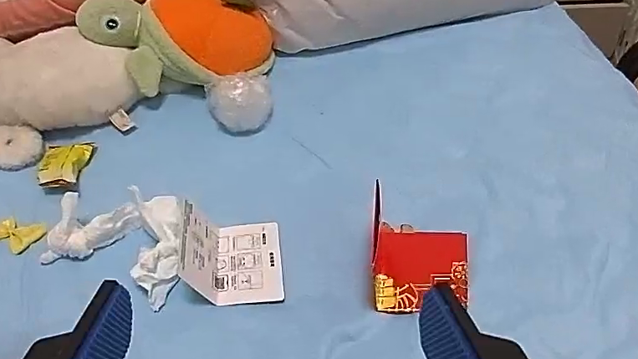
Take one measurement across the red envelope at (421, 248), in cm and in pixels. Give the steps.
Actual size ≈ 9.4 cm
Edges: (371, 248), (467, 248)
Apparent size = 467 - 371 = 96 px
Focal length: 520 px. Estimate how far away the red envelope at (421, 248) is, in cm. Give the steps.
Depth = focal length × actual size / apparent size = 520 × 9.4 / 96 = 50.9 cm
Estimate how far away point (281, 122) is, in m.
0.615
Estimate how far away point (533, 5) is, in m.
0.757
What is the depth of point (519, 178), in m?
0.535
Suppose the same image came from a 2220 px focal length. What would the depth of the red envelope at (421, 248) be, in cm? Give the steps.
Depth = focal length × actual size / apparent size = 2220 × 9.4 / 96 = 217.4 cm
